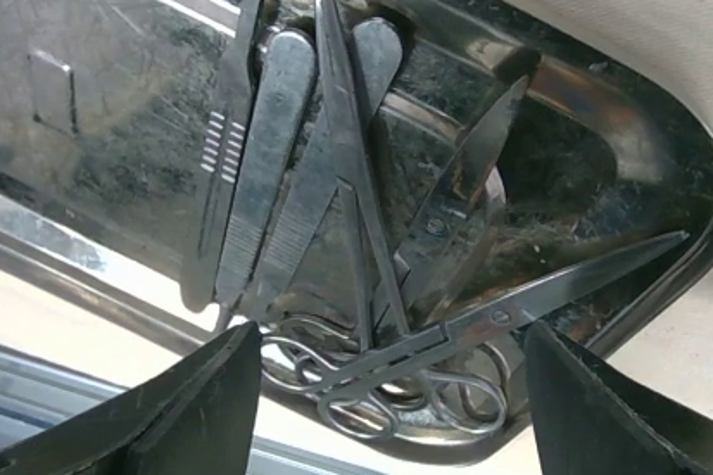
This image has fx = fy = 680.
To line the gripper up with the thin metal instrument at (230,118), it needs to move 3.8 centimetres left.
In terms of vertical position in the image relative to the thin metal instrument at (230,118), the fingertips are further down.
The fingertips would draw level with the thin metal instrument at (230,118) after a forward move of 4.4 centimetres.
